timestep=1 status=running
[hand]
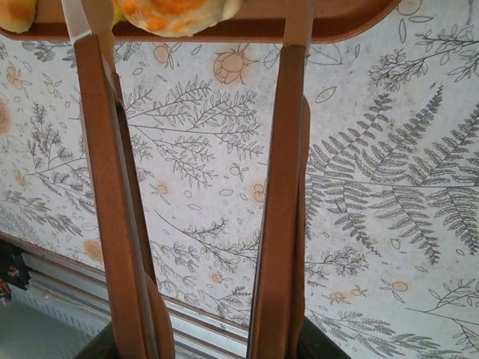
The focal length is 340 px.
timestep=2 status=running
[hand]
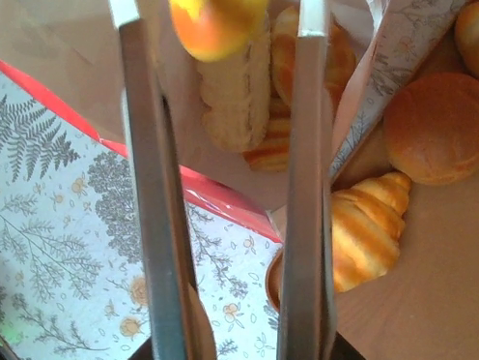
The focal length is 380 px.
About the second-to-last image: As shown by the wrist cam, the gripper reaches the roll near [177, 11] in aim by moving up.
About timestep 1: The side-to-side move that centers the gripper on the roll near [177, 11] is 1.2 cm to the left.
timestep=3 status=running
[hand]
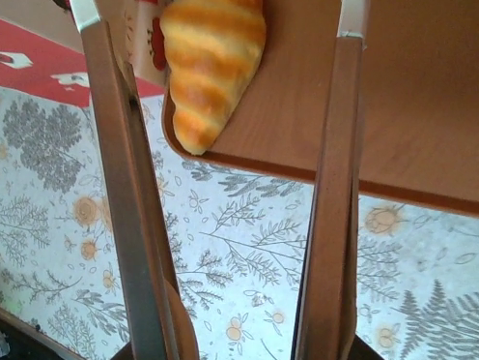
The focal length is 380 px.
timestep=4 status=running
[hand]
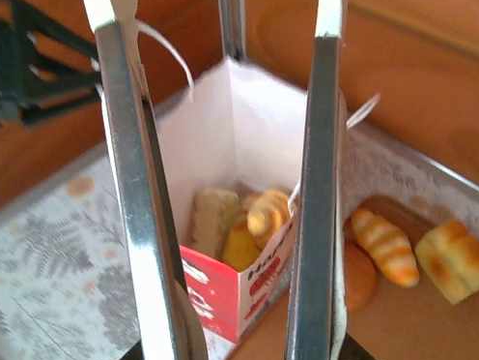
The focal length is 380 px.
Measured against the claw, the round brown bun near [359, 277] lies right.
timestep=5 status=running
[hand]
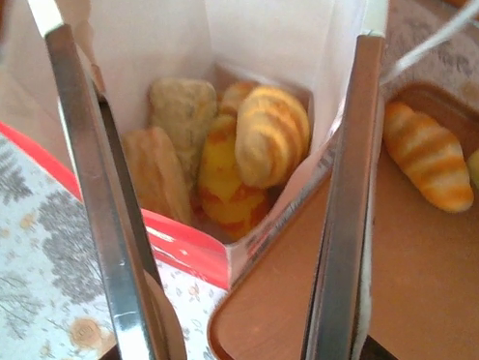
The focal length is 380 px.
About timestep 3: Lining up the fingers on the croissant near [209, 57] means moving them 2.0 cm to the left and 5.2 cm up.
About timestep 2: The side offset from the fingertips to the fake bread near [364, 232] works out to 9.9 cm to the right.
